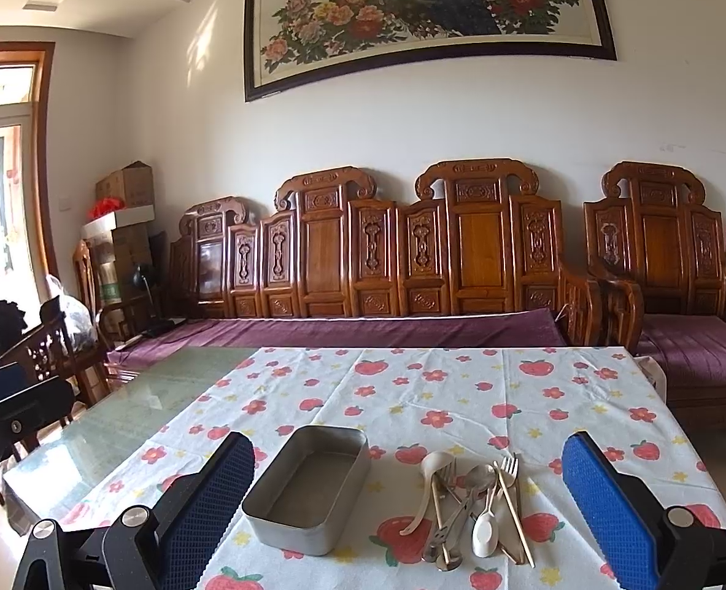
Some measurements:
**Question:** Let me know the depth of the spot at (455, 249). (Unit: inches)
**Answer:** Around 60.2 in.

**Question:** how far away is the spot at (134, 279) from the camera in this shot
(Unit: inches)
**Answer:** Its depth is about 73.1 in.

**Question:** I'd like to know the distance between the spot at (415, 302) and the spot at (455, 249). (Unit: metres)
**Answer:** About 0.281 m.

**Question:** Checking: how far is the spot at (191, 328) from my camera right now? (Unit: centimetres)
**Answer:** That's 182.1 cm.

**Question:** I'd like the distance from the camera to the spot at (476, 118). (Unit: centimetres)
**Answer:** The depth is 145.5 cm.

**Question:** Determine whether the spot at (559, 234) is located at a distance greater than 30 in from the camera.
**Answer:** Yep

